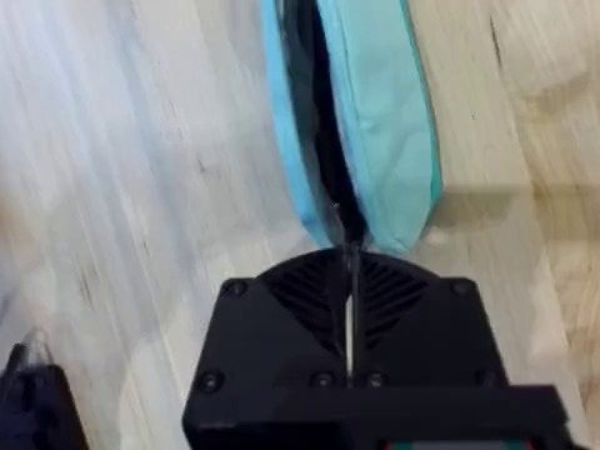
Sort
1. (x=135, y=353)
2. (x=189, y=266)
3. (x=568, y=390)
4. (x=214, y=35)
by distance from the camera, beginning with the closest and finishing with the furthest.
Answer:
(x=568, y=390)
(x=214, y=35)
(x=189, y=266)
(x=135, y=353)

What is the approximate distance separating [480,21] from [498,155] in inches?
3.20

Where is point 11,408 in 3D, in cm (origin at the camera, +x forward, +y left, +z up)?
(39.5, 23.0, -14.7)

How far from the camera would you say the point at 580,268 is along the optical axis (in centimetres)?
26.7

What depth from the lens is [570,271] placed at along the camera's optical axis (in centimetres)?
26.9

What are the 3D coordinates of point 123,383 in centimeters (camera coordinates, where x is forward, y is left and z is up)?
(38.2, 13.9, -12.6)

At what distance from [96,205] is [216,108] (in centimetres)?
12.4

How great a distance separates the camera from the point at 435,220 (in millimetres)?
289

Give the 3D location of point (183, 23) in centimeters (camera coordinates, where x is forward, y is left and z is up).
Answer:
(32.3, 8.0, 13.9)

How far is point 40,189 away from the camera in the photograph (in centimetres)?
37.8

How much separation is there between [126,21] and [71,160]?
0.112 meters

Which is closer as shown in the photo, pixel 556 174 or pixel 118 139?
pixel 556 174

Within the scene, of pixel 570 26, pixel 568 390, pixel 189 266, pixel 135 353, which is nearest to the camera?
pixel 570 26

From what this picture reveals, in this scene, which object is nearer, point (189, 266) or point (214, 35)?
point (214, 35)

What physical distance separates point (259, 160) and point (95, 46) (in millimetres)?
149

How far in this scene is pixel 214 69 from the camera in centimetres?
32.1

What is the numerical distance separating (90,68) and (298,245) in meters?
0.201

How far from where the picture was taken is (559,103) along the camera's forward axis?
0.258 meters

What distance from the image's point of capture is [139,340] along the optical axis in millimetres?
371

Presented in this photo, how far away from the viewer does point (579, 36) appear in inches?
9.84

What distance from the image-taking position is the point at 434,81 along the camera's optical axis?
0.910ft

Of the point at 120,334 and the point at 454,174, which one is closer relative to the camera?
the point at 454,174

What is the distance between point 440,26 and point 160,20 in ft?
0.629
